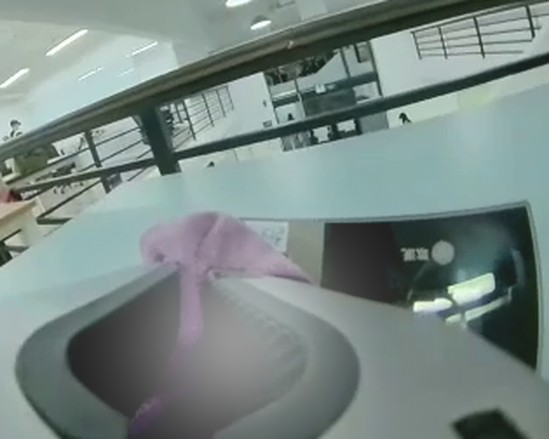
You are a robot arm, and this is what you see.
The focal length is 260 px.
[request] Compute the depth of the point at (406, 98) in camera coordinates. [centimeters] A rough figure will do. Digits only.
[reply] 64
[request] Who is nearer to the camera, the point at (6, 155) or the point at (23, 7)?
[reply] point at (6, 155)
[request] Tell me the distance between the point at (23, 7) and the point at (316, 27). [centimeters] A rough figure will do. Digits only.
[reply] 279
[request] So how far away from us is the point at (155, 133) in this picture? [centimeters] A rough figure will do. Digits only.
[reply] 70
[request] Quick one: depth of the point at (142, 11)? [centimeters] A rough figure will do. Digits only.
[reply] 271
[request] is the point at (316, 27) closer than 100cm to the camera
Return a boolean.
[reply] true
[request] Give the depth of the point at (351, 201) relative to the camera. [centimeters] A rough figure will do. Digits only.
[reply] 35
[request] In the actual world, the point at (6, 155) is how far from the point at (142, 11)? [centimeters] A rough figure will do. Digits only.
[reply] 347
